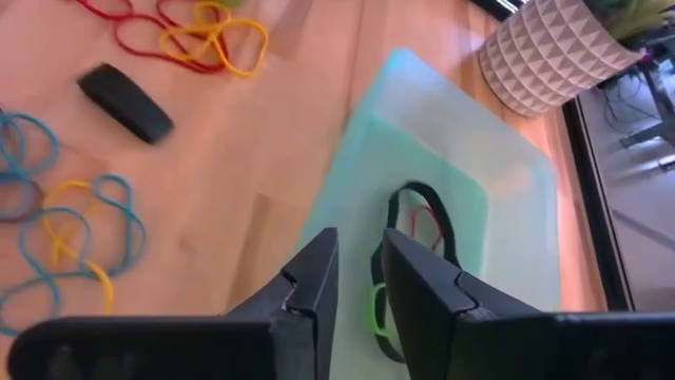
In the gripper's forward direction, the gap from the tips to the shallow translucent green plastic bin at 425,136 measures 23.5 centimeters.
